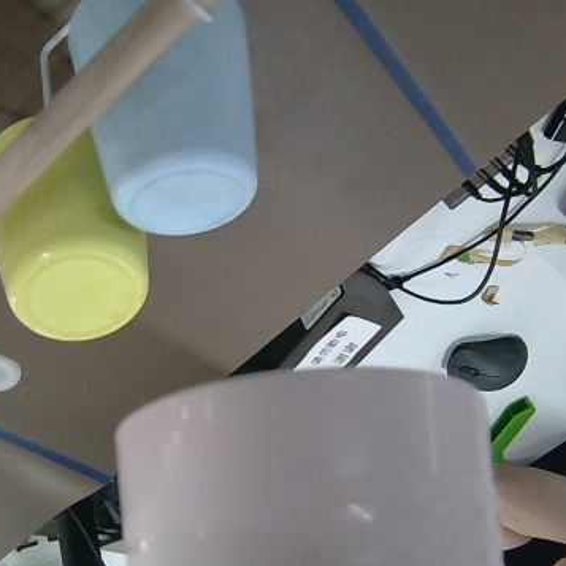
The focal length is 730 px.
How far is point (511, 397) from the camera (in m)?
0.978
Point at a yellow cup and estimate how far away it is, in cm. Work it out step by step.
Pixel: (70, 257)
Endpoints: (4, 285), (121, 219)
Size in pixels = √((121 - 4)² + (285 - 219)²) = 134 px
True size ≈ 5.4 cm
Depth = focal length · true size / size in pixels = 730 · 5.4 / 134 = 29.4 cm
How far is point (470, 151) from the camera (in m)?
0.520
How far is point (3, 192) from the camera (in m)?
0.238
